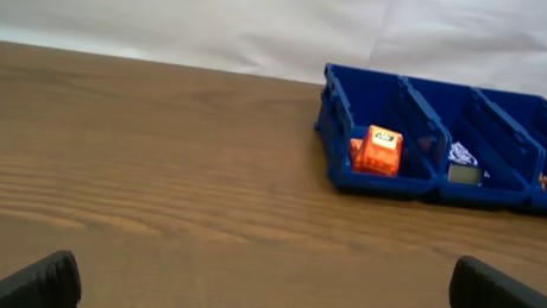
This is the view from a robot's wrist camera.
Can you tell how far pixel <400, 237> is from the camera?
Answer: 0.365m from the camera.
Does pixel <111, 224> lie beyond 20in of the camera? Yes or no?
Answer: no
